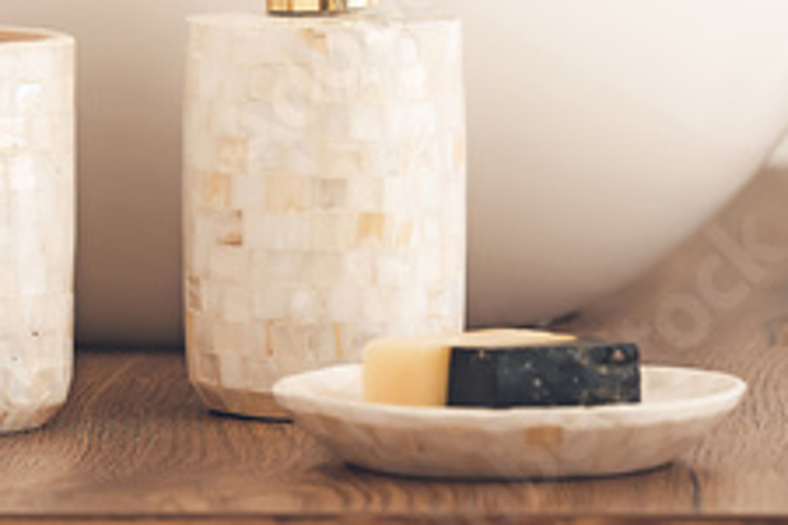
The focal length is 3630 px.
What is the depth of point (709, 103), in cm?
119.8
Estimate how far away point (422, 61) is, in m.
1.08
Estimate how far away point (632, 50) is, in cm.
116.9
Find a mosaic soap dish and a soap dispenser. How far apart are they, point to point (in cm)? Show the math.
Mosaic soap dish: at (509, 428), depth ≈ 100.1 cm
Soap dispenser: at (323, 141), depth ≈ 107.1 cm
Offset across the image ≈ 9.3 cm
Depth offset = 107.1 − 100.1 = 7.0 cm
Straight-line distance = √(offset across the image² + depth offset²) = √(9.3² + 7.0²) = 11.6 cm
